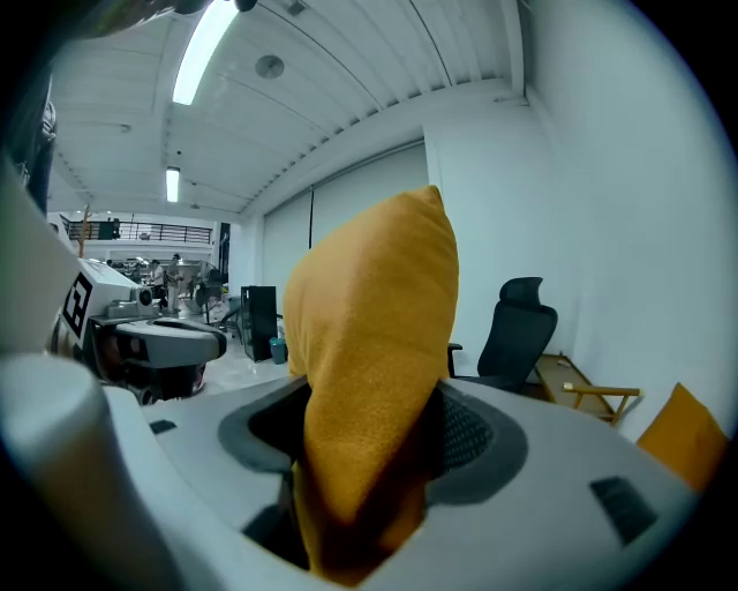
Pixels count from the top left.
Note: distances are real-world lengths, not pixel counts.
Query: dist the point at (x=262, y=303) to the point at (x=256, y=284)? Reply in plain English.
Result: Straight-line distance, the point at (x=262, y=303) to the point at (x=256, y=284): 1.49 m.
Query: dist the point at (x=216, y=194) to the point at (x=299, y=252)? Reply in plain English.
Result: Straight-line distance, the point at (x=216, y=194) to the point at (x=299, y=252): 2.28 m.
Query: dist the point at (x=458, y=372) to the point at (x=496, y=356)? Reply in plain English.
Result: Straight-line distance, the point at (x=458, y=372) to the point at (x=496, y=356): 0.38 m.
Query: Could you estimate how far the point at (x=256, y=284) is from the camera? Answer in a sentence.
Result: The picture puts the point at (x=256, y=284) at a depth of 3.26 m.
Query: camera to the point at (x=216, y=194) distance pls
Answer in a sentence.
Result: The point at (x=216, y=194) is at a depth of 2.46 m.
Query: Of the two, the point at (x=496, y=356) and the point at (x=299, y=252), which one is farther back? Answer in a sentence.
Result: Out of the point at (x=496, y=356) and the point at (x=299, y=252), the one further from the camera is the point at (x=299, y=252).
